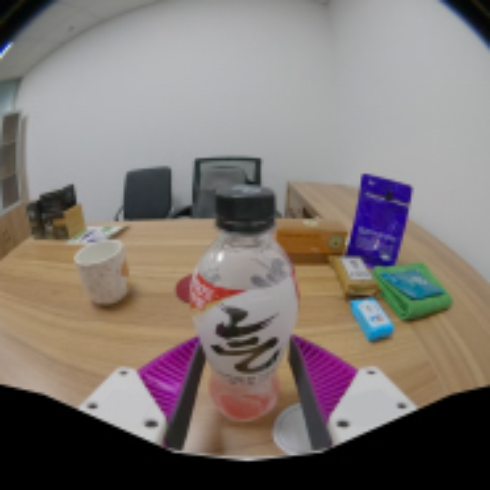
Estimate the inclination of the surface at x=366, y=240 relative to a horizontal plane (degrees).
~74°.
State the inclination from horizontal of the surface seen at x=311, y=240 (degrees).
~87°.
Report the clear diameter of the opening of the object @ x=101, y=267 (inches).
~3.4 in.
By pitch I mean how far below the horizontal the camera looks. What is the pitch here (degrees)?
~25°.
